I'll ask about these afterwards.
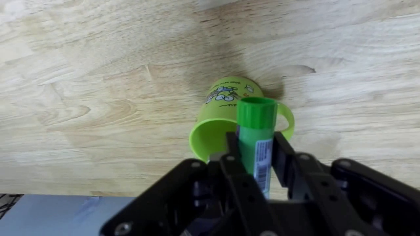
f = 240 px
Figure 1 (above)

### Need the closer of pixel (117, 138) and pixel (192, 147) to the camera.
pixel (192, 147)

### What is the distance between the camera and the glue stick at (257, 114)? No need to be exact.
approximately 6 inches

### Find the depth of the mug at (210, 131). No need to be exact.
approximately 13 inches

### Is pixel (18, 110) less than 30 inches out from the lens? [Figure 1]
yes

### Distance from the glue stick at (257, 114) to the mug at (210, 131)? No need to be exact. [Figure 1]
approximately 7 inches

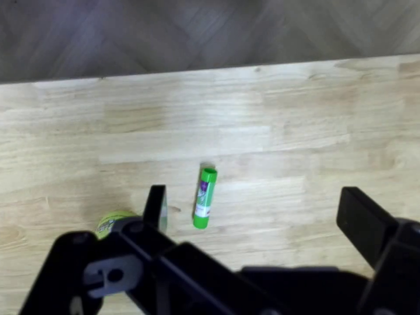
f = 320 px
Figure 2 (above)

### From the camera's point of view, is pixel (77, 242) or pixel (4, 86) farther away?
pixel (4, 86)

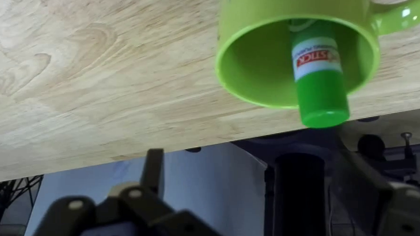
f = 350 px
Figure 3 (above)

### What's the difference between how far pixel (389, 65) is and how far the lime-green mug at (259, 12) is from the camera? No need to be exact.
approximately 6 inches

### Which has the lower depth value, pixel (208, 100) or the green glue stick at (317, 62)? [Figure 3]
the green glue stick at (317, 62)

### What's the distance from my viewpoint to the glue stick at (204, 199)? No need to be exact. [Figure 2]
approximately 21 inches

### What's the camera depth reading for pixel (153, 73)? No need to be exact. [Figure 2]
approximately 19 inches

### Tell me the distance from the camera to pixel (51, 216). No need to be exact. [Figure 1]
approximately 63 inches

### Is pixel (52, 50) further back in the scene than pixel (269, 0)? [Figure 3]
yes

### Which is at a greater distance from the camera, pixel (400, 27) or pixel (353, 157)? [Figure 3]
pixel (400, 27)

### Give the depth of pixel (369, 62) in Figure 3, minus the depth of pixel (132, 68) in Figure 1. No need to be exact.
-6 inches

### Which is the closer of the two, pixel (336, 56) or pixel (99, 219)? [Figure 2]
pixel (99, 219)

